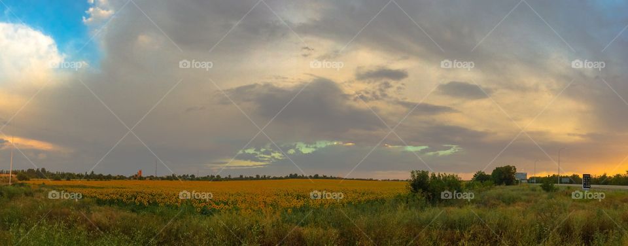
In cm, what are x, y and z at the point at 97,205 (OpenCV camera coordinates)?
(-940, 360, 1958)

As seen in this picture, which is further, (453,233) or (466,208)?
(466,208)

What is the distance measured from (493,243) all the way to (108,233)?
8807 millimetres

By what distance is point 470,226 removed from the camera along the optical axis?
11148 mm

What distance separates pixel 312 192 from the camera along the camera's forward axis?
80.2ft

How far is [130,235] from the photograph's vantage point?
1045cm

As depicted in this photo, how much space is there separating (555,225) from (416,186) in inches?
542

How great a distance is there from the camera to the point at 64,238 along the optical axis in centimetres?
834

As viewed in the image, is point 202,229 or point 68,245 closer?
point 68,245

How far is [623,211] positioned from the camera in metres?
15.7

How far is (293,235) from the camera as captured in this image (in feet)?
31.6

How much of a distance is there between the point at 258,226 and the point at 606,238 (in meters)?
8.73

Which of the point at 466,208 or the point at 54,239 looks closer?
the point at 54,239

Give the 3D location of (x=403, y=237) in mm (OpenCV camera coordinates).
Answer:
(1907, 2434, 9547)

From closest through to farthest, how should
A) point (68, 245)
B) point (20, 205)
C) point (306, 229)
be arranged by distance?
point (68, 245) → point (306, 229) → point (20, 205)

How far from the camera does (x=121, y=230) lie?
1064 centimetres

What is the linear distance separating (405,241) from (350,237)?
47.7 inches

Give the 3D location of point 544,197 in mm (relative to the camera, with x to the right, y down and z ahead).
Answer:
(15603, 5068, 30469)

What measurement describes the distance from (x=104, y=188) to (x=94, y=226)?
56.7ft

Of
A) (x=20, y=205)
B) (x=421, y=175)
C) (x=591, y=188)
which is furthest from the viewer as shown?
(x=591, y=188)

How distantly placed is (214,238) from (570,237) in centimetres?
847

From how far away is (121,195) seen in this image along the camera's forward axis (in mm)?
23594

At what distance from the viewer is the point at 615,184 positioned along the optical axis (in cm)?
6825
